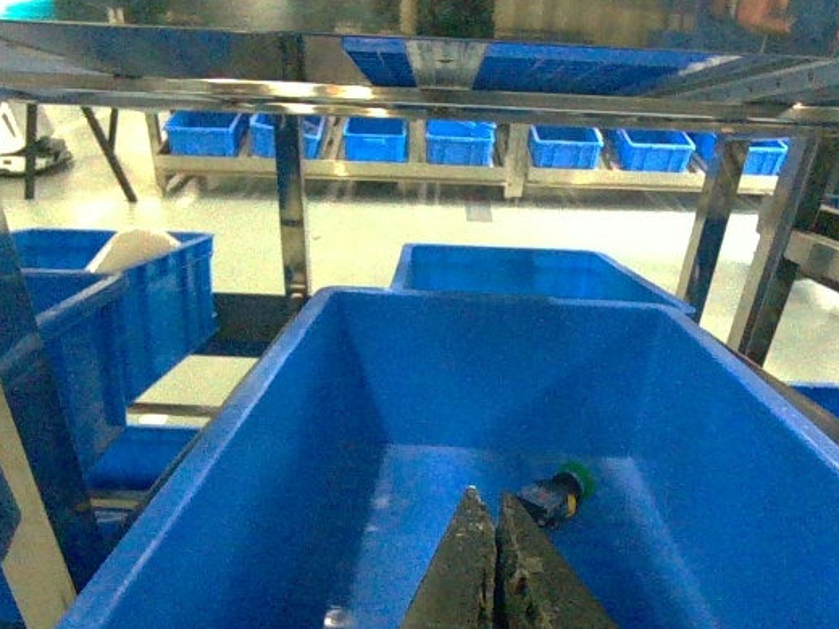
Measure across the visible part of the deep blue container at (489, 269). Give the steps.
Physical size ≈ 36.0 cm
Edge pixels: (399, 262), (652, 283)
Size in the image = √((652 - 399)² + (283 - 262)²) = 254 px
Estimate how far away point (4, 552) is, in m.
0.34
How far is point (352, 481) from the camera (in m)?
0.61
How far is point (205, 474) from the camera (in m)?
0.30
